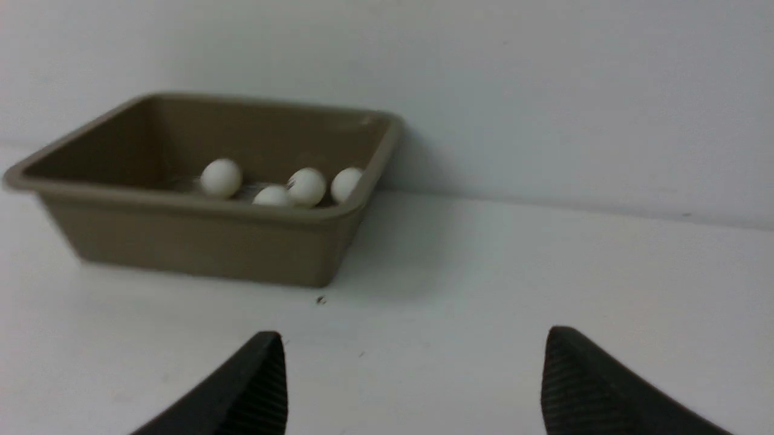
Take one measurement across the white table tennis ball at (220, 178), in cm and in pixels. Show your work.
Actual size ~ 4.2 cm
Endpoints: (200, 178), (241, 178)
Apparent size = 241 - 200 = 41 px
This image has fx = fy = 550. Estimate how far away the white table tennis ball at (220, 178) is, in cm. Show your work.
Depth = focal length * actual size / apparent size = 550 * 4.2 / 41 = 56.3 cm
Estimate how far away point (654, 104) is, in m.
0.55
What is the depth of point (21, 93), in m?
0.68
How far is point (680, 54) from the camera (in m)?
0.52
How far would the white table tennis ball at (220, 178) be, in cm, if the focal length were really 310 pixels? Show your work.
Depth = focal length * actual size / apparent size = 310 * 4.2 / 41 = 31.8 cm
